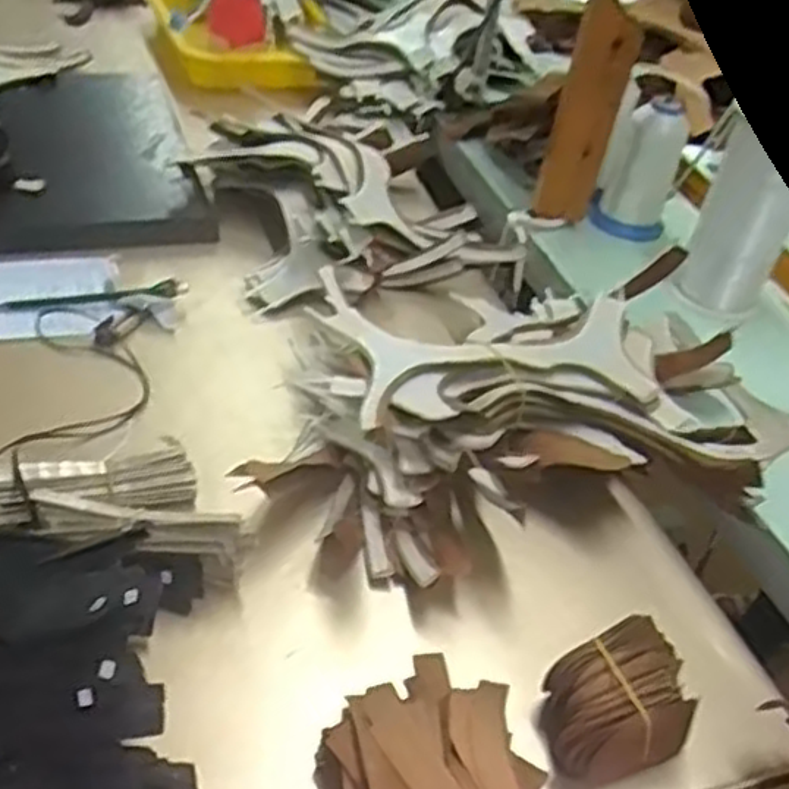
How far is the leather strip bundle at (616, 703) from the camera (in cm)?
49.0
